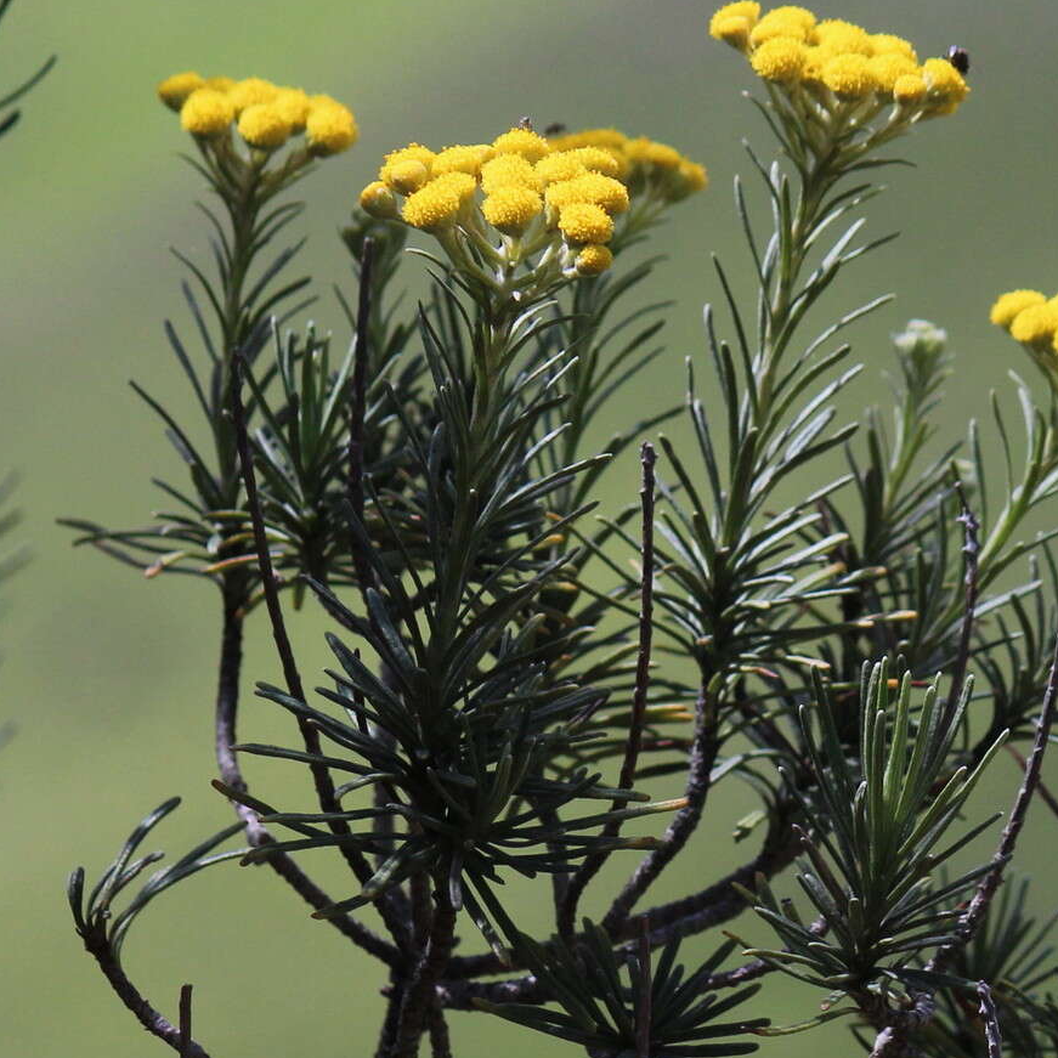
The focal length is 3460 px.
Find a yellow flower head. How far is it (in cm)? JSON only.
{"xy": [839, 72], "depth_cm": 55.3}
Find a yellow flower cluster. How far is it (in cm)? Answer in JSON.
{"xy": [531, 199], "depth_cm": 52.1}
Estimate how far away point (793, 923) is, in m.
0.559
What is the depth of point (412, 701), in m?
0.548
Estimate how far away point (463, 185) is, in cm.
52.6
